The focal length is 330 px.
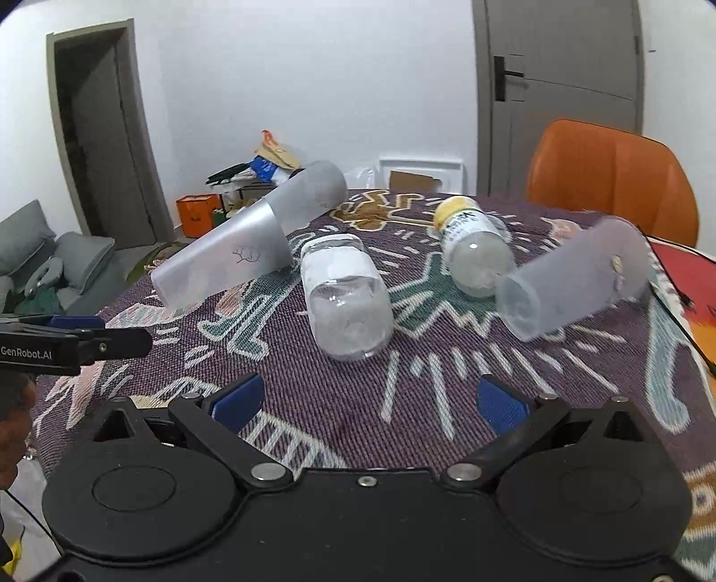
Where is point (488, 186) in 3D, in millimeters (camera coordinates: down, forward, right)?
(-573, 1597, 638)

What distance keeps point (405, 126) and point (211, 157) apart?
1418 millimetres

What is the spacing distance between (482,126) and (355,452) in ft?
5.46

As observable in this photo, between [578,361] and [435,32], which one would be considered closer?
[578,361]

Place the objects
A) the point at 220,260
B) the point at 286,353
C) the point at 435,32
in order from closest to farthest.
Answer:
the point at 286,353, the point at 220,260, the point at 435,32

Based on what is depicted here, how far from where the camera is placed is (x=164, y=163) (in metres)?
2.20

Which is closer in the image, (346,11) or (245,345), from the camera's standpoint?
(245,345)

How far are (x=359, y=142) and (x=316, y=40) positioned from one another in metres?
0.68

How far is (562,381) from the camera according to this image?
20.9 cm

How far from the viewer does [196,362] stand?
10.39 inches

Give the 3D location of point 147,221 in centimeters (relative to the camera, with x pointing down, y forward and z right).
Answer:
(-66.1, 242.4, -192.2)

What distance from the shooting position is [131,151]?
6.747 feet

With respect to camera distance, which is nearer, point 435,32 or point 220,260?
point 220,260

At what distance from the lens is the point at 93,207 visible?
234.7 centimetres

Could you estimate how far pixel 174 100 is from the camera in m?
1.86

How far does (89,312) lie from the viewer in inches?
44.86

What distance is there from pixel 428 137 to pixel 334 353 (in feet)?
5.40

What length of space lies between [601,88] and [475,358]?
168.8cm

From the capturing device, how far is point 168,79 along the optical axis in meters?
1.77

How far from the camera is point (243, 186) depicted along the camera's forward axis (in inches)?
76.96

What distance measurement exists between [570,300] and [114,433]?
281mm

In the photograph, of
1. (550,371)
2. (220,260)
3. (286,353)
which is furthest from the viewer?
(220,260)

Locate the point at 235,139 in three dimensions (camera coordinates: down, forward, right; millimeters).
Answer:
(-1061, 1947, -886)
